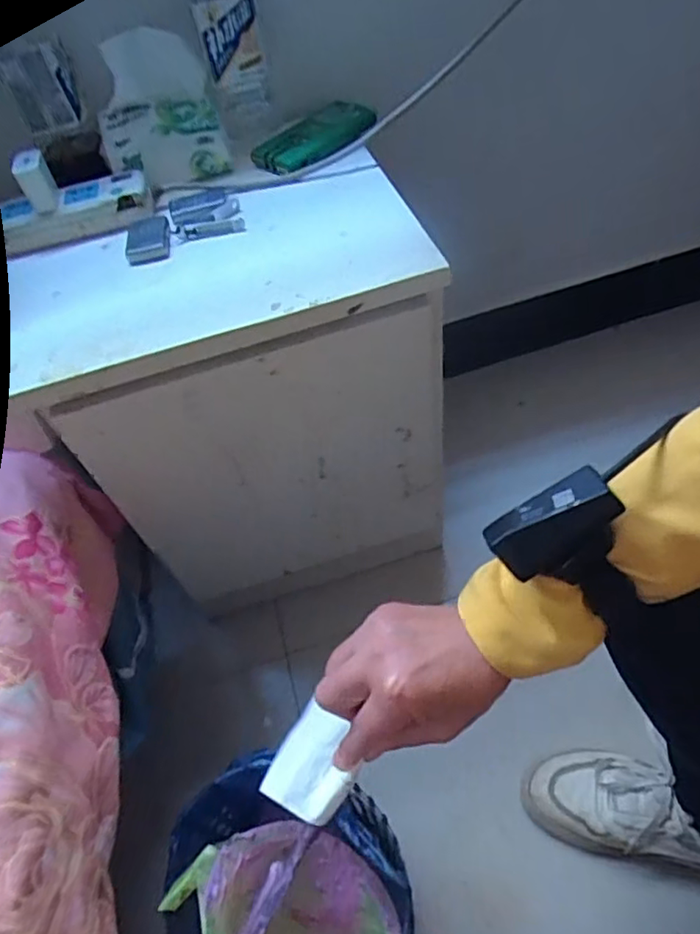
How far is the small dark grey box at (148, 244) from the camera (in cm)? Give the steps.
Edges: (148, 217), (148, 264)
Actual size ≈ 4.3 cm
Size in pixels = 264 - 217 = 47 px
Focal length ≈ 590 px
Depth = focal length * actual size / size in pixels = 590 * 4.3 / 47 = 54.0 cm
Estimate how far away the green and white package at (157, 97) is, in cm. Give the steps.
Edges: (160, 29), (160, 189)
Actual size ≈ 15.7 cm
Size in pixels = 189 - 29 = 160 px
Depth = focal length * actual size / size in pixels = 590 * 15.7 / 160 = 57.9 cm
